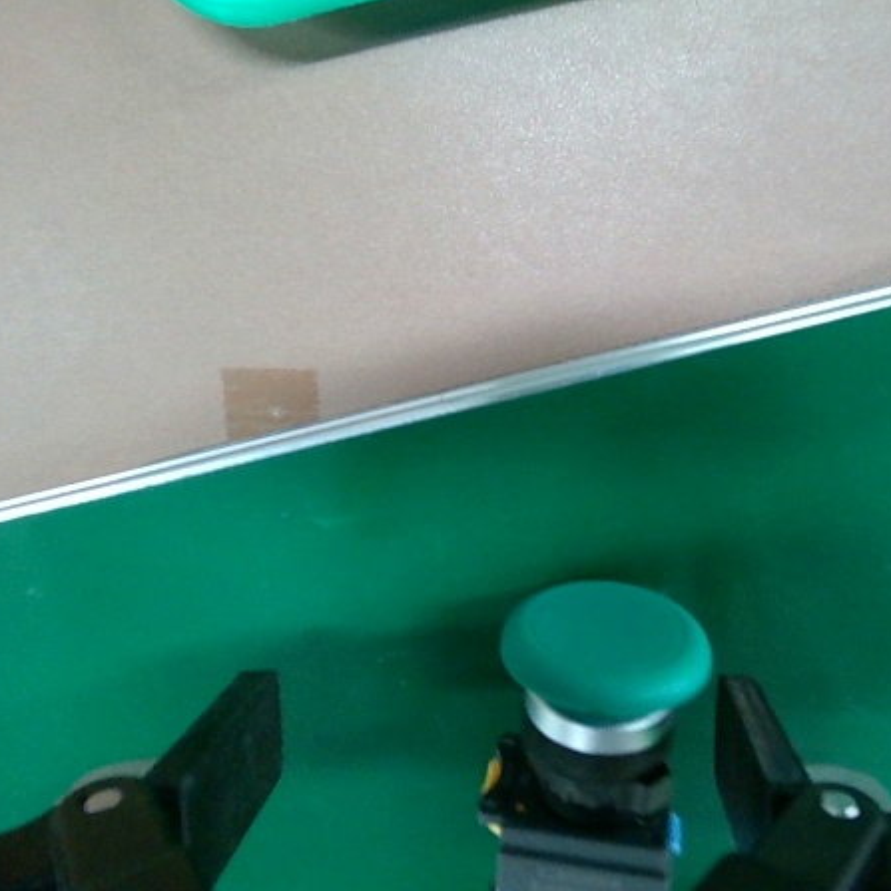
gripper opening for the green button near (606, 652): 4 cm.
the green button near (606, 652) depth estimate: 14 cm.
